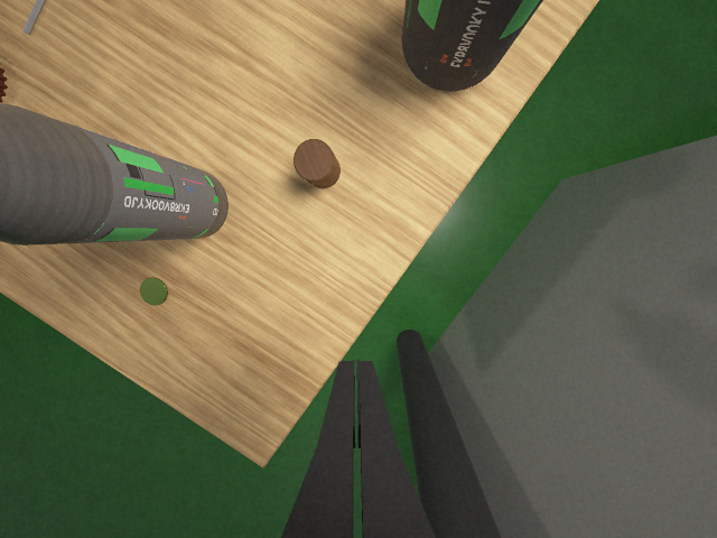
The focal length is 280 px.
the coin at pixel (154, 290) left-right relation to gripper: left
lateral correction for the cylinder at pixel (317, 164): left
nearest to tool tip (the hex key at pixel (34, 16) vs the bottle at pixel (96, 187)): the bottle
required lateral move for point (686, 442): right
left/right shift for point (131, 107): left 179 millimetres
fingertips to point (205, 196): left 106 millimetres, then up 28 millimetres, then forward 137 millimetres
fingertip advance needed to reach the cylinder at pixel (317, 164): 133 millimetres
